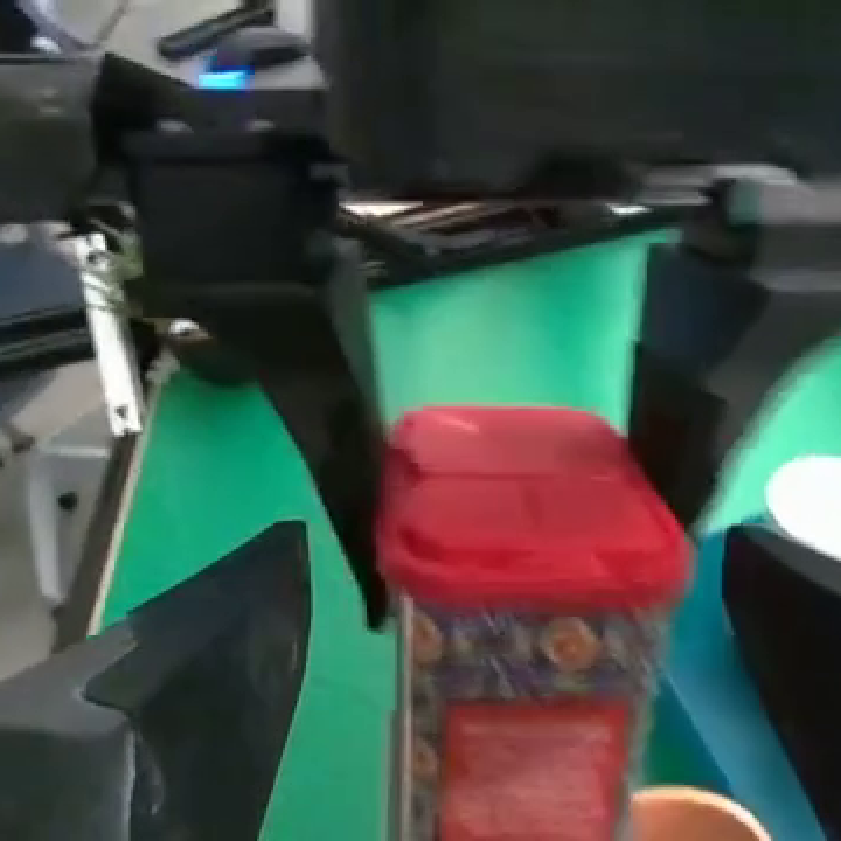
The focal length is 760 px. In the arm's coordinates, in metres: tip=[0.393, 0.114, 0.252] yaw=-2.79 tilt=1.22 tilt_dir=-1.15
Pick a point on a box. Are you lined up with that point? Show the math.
Box: pixel (517, 613)
Going straight down, the gripper lands at: (523, 558)
Error right in the image ≈ -0.002 m
Error up in the image ≈ -0.006 m
Image right, in the arm's axes = (cos(yaw), sin(yaw)) = (cos(-2.79), sin(-2.79)) = (-0.939, -0.344)
Image up, in the arm's axes = (-sin(yaw), cos(yaw)) = (0.344, -0.939)
Move = error right × image right + error up × image up = -0.002 × (-0.939, -0.344) + (-0.006) × (0.344, -0.939) = (0.000, 0.006) m
Target = tip + move = (0.393, 0.114) + (0.000, 0.006) = (0.393, 0.120) m
Length of the move = √(0.000² + 0.006²) = 0.006 m
Lined up (within 0.02 m)? 0.006 < 0.02, so yes
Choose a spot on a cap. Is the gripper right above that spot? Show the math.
Cap: pixel (524, 526)
Going straight down, the gripper lands at: (523, 558)
Error right in the image ≈ 0.001 m
Error up in the image ≈ 0.007 m
Image right, in the arm's axes = (cos(yaw), sin(yaw)) = (cos(-2.79), sin(-2.79)) = (-0.939, -0.344)
Image up, in the arm's axes = (-sin(yaw), cos(yaw)) = (0.344, -0.939)
Move = error right × image right + error up × image up = 0.001 × (-0.939, -0.344) + 0.007 × (0.344, -0.939) = (0.001, -0.007) m
Target = tip + move = (0.393, 0.114) + (0.001, -0.007) = (0.394, 0.107) m
Length of the move = √(0.001² + (-0.007)²) = 0.007 m
Lined up (within 0.02 m)? 0.007 < 0.02, so yes
